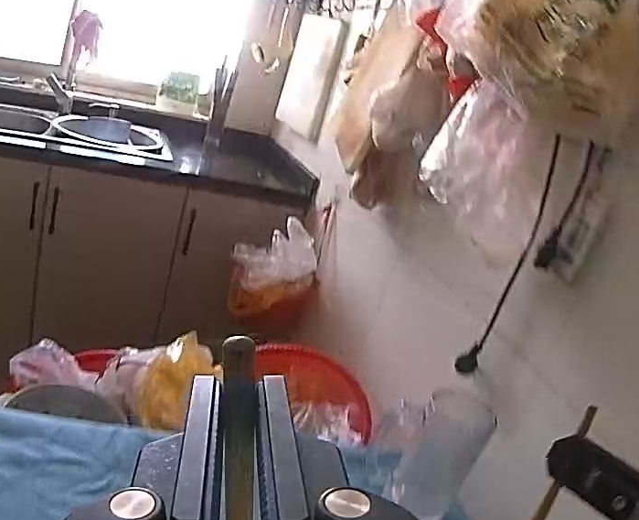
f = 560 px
[INFO] foreground pick, the spot at (470, 401) vs the spot at (354, 106): spot at (470, 401)
[INFO] camera range to the spot at (519, 72) (millimeters): 589
[INFO] the spot at (597, 11)/the spot at (32, 50) closer to camera: spot at (597, 11)
[INFO] distance camera to the spot at (320, 208) (millimeters): 1498
[INFO] the spot at (129, 101) distance from lens (millimeters): 1868
[INFO] the spot at (470, 401) / the spot at (354, 106) distance (millimeters): 764
[INFO] measured distance the spot at (519, 72) to the spot at (597, 11) (millimeters): 120
